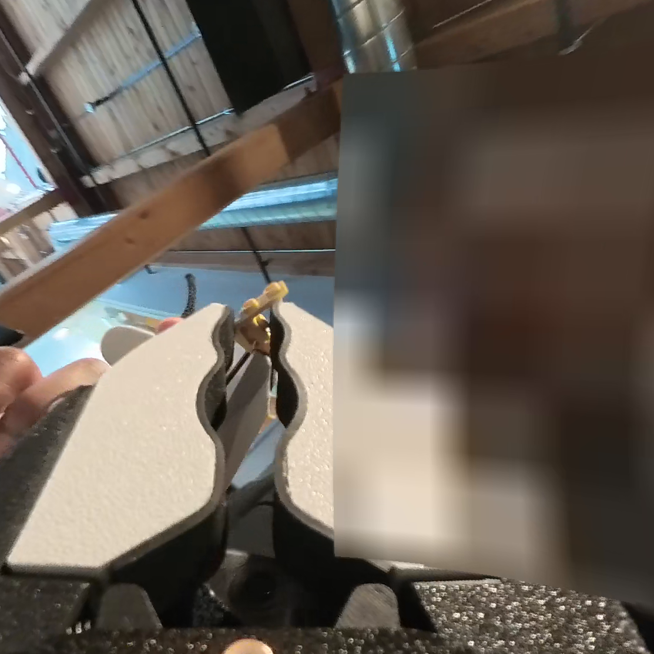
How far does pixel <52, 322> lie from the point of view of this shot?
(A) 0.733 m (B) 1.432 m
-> B
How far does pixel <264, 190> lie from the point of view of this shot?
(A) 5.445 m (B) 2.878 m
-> B
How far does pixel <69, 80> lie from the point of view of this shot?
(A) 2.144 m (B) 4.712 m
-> B
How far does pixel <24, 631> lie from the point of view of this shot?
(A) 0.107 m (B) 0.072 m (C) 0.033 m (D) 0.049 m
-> D
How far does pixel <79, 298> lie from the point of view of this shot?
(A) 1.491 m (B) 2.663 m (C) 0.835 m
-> A
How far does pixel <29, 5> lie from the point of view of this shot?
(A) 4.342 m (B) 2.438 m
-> A
